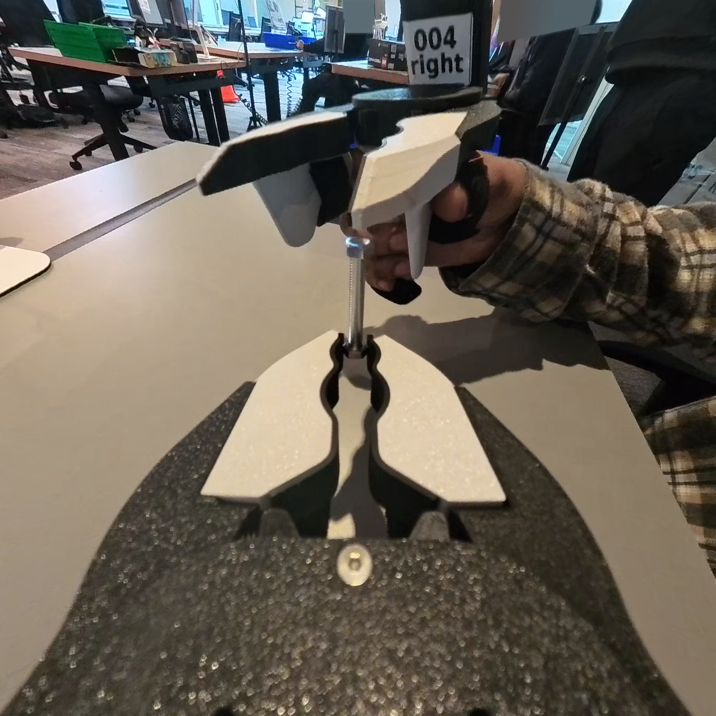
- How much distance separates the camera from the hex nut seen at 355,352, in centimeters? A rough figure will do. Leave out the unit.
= 12
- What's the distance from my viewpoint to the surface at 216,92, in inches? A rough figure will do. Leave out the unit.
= 103
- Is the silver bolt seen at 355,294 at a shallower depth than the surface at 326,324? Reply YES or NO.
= YES
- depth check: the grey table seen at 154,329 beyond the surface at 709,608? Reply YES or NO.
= YES
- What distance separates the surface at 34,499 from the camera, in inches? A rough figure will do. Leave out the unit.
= 7
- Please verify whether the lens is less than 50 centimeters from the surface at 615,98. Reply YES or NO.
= NO
